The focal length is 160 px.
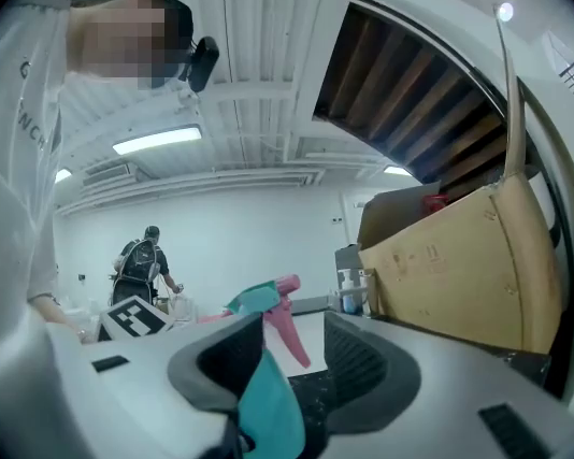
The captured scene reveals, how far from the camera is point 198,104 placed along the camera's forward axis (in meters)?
1.29

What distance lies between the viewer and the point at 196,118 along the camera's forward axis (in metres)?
1.61

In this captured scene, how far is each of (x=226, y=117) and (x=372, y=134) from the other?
1739mm

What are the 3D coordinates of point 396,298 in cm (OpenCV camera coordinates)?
(32.4, 20.4, 40.1)

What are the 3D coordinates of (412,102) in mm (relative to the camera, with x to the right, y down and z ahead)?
(1160, -1215, 1061)

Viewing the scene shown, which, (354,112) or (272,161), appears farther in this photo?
(272,161)

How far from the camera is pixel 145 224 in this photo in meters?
2.41

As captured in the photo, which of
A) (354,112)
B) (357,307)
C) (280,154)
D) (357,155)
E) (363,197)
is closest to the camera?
(357,307)

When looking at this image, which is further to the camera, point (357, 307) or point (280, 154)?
point (280, 154)

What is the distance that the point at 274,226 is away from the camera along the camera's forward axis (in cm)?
263.5

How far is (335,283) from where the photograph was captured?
2.50 meters

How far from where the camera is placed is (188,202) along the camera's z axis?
2.57m

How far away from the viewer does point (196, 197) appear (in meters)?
2.60

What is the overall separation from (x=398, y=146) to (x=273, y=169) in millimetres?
1699

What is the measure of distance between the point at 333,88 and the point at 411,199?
5.246 feet

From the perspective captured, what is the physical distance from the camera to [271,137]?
6.982ft

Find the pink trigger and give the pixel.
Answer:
(292, 333)

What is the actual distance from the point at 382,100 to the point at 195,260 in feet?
10.59
